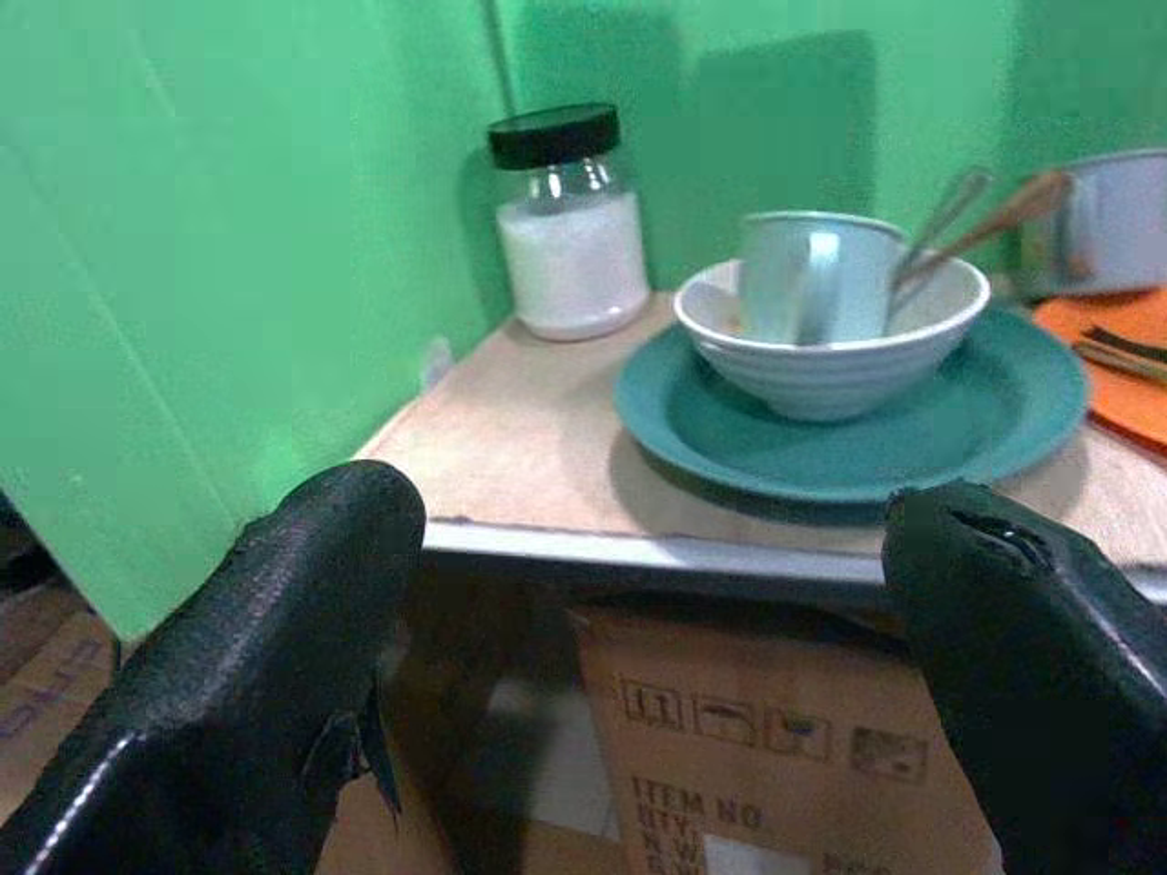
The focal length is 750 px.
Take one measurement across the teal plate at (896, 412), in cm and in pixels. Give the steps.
Physical size: about 20.1 cm
Opposite edges: (627, 429), (1086, 401)
Apparent size = sqrt((1086 - 627)^2 + (429 - 401)^2) = 460 px
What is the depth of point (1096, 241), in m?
0.414
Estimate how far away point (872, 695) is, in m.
0.495
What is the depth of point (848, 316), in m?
0.341
